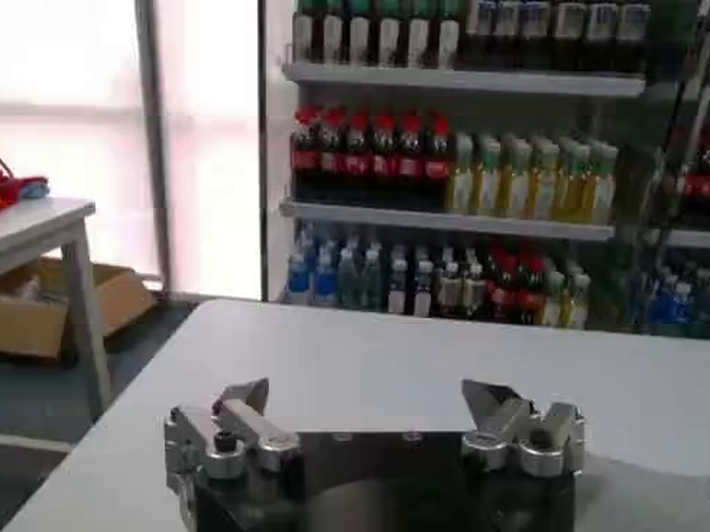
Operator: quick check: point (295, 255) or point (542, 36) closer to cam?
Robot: point (542, 36)
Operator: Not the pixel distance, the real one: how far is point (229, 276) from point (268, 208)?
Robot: around 95 cm
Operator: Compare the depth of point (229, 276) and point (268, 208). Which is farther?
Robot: point (229, 276)
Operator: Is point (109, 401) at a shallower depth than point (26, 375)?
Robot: yes
